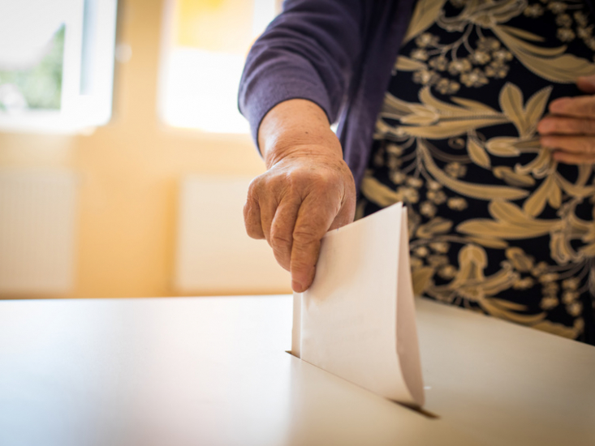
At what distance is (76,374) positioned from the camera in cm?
37

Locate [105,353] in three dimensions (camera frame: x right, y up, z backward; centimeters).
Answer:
(-17, -11, -42)

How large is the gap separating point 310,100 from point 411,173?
0.24 metres

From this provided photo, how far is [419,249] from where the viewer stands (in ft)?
2.41

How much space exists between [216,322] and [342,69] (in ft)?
1.37

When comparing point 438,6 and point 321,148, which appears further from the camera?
point 438,6

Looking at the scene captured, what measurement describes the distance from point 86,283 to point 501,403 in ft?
9.78

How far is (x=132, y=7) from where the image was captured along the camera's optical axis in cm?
292

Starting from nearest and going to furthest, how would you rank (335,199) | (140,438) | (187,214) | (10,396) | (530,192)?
(140,438)
(10,396)
(335,199)
(530,192)
(187,214)

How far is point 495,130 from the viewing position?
0.70 m

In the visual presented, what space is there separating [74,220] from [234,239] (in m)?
0.95

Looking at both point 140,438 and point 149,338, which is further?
point 149,338

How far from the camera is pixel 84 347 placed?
438mm

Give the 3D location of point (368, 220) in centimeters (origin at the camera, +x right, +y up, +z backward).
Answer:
(5, 0, -35)

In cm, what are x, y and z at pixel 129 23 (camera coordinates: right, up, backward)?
(-102, 121, -293)

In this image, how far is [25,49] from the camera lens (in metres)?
2.87

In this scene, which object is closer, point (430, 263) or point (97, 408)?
point (97, 408)

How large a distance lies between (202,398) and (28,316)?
0.32 meters

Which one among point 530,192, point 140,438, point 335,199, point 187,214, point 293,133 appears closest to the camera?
point 140,438

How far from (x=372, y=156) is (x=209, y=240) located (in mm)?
2369

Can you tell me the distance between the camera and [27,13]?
2.83m

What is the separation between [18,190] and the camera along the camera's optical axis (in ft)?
9.03

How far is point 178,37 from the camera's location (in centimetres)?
300
